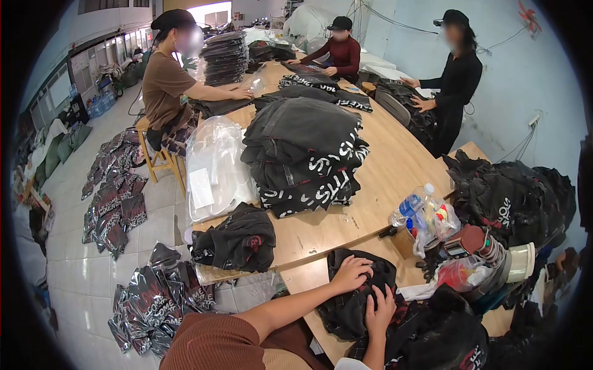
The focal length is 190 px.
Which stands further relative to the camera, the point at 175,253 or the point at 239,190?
the point at 175,253

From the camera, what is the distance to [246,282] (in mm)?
1107

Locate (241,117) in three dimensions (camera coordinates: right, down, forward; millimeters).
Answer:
(-314, -341, 896)

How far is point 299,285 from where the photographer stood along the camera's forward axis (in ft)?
1.60

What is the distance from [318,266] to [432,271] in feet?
1.41

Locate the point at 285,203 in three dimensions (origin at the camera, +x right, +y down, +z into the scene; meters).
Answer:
(-0.051, 0.058, 0.561)

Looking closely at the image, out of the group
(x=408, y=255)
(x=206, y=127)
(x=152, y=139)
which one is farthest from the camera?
(x=152, y=139)

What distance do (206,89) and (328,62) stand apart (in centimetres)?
283.5

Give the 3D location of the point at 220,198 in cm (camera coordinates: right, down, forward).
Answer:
(-25.3, 4.3, 54.8)

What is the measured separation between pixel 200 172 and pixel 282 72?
1.28 metres

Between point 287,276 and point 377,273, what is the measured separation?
0.26 m

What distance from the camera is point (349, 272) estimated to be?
1.546 ft

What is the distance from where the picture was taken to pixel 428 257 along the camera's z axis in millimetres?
544

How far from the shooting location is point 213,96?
33.00 inches

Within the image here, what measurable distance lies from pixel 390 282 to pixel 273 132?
0.55 m

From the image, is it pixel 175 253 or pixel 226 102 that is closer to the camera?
pixel 226 102

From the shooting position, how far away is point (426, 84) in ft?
3.67

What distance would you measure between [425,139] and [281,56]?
5.491 feet

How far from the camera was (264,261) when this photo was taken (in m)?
0.44

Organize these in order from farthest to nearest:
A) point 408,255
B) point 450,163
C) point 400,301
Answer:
1. point 450,163
2. point 408,255
3. point 400,301

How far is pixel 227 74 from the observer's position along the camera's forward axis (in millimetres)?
1214

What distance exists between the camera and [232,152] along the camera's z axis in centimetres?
64.5
